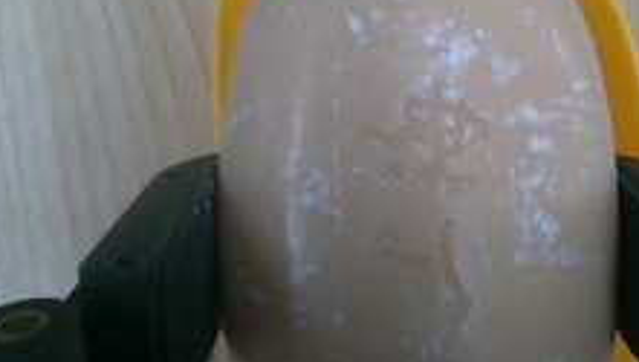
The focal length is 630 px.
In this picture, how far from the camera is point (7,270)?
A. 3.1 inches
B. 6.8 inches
B
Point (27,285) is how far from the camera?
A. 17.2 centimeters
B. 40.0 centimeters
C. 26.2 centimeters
A
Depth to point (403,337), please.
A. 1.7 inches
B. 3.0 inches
B
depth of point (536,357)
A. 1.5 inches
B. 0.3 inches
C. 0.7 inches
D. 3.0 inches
D
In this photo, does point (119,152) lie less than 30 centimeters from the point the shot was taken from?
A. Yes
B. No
A
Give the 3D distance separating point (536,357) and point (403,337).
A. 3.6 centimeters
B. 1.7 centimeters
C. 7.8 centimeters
B
